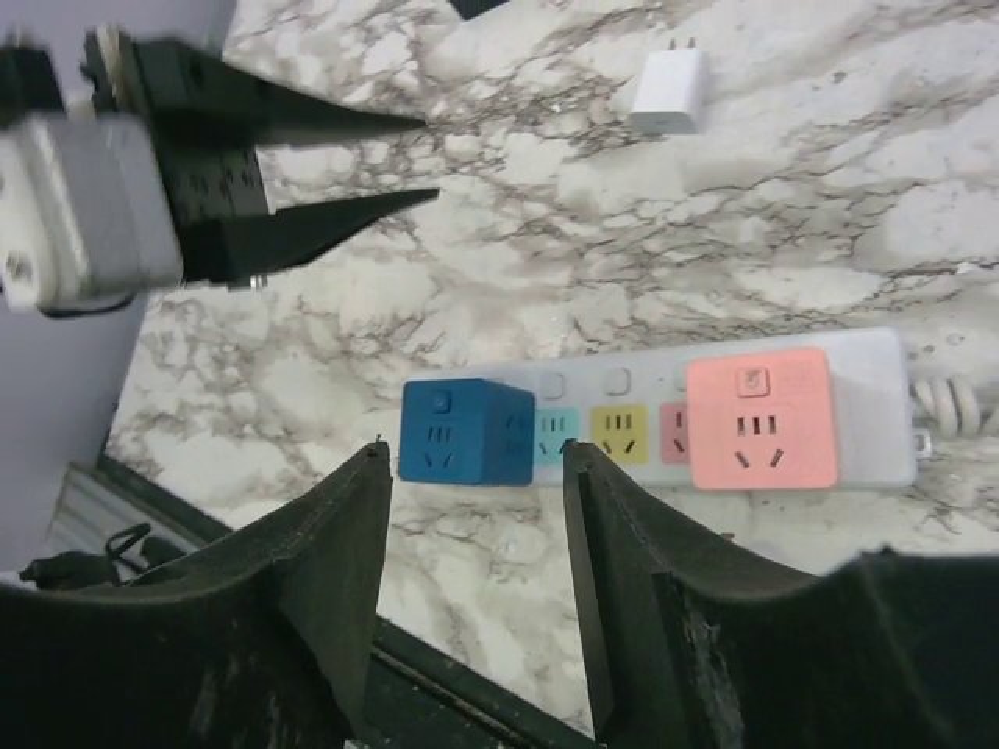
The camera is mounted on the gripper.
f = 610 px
Suppose the plug at (667, 105) moved straight down the image without any sideways drift. Would it end up in the right half of the frame?
Yes.
Would the plug at (667, 105) get closer to the centre if the camera's view shifted left?
No.
